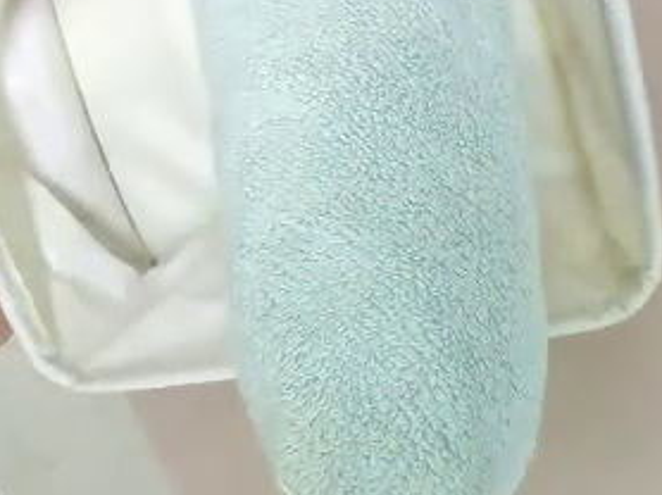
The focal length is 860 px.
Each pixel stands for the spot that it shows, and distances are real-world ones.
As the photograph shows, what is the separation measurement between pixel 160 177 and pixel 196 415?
0.160 m

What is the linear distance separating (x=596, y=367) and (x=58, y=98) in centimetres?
32.9

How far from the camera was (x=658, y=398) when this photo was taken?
0.471m

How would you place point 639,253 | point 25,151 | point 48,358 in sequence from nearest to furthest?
point 639,253 → point 48,358 → point 25,151

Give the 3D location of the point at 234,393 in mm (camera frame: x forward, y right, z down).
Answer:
(518, -59, 88)

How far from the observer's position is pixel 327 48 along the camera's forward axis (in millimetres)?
148

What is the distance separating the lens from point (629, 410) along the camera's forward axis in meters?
0.478

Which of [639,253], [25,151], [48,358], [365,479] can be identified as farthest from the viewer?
[25,151]

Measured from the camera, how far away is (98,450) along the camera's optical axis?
5.688 ft

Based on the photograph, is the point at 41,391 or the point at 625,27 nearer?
the point at 625,27

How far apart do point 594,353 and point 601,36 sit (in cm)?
23.2

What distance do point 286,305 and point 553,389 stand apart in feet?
1.224

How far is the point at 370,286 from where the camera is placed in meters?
0.136

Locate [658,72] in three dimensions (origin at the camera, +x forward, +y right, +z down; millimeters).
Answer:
(397, 158, -89)

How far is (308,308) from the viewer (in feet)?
0.451

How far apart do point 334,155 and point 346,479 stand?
2.08 inches

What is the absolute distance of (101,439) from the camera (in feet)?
5.642

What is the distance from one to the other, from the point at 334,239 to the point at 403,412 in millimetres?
30

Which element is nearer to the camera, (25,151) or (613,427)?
(25,151)

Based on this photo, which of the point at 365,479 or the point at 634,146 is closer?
the point at 365,479

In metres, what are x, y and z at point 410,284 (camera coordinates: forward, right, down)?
(0.136, 0.013, 0.006)

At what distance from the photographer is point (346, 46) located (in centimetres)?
14.7

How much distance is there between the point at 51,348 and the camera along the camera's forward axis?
1.290ft
